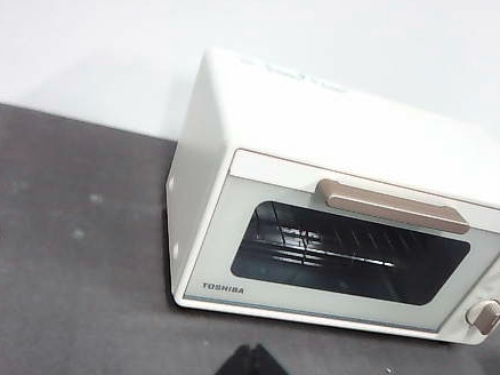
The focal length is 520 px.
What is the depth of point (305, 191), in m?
0.418
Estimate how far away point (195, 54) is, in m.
0.710
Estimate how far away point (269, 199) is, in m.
0.418
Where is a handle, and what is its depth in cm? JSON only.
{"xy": [341, 197], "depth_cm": 39.8}
